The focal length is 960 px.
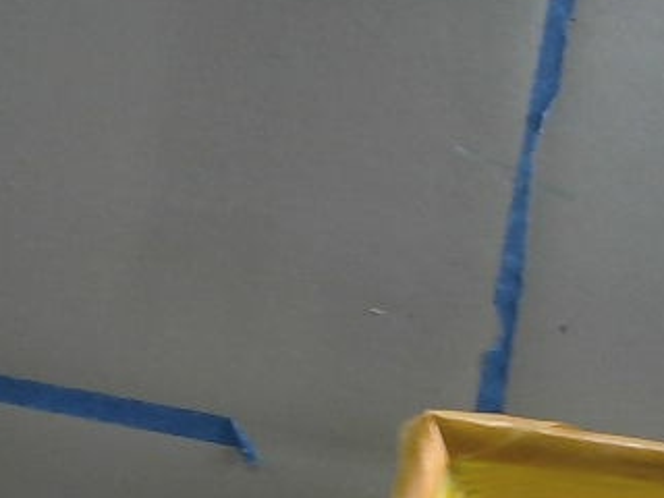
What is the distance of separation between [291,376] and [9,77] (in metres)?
0.166

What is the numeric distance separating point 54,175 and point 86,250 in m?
0.033

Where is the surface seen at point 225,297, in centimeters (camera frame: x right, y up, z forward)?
(-4.0, -1.8, 36.0)

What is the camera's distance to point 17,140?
38.4 centimetres

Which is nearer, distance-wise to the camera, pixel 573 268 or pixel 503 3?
pixel 573 268

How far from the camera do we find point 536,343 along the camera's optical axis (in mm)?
344

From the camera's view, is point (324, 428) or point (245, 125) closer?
point (324, 428)

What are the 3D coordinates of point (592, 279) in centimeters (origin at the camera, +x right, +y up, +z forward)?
(9.5, -1.1, 34.7)

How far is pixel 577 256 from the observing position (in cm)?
35.0

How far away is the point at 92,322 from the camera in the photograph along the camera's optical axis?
0.364m

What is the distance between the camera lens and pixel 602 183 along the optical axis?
35.5 centimetres

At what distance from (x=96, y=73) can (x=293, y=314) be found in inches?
4.97

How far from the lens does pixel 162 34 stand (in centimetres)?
38.7

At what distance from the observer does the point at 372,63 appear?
1.231ft

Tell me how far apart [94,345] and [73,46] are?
121mm

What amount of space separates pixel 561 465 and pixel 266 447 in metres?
0.118

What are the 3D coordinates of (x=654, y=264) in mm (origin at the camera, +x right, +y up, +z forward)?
(118, -6, 346)

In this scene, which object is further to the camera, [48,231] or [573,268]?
[48,231]

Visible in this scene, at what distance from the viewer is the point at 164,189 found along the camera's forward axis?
0.372 metres

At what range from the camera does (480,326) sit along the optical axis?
0.348 metres

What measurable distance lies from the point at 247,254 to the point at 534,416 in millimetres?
121
